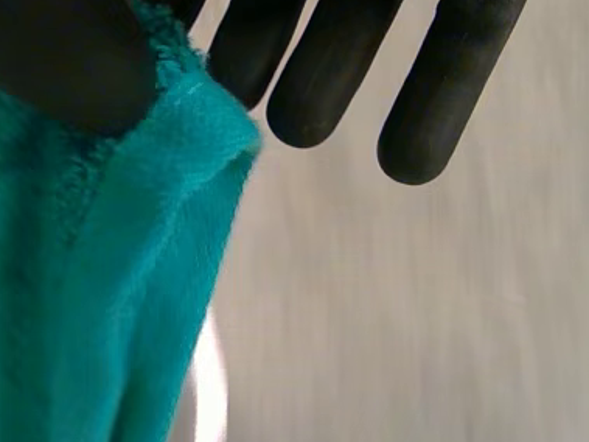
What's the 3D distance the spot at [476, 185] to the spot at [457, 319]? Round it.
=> 14 centimetres
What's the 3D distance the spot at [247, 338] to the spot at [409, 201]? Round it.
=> 23 centimetres
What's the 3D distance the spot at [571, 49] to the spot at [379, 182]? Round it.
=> 21 centimetres
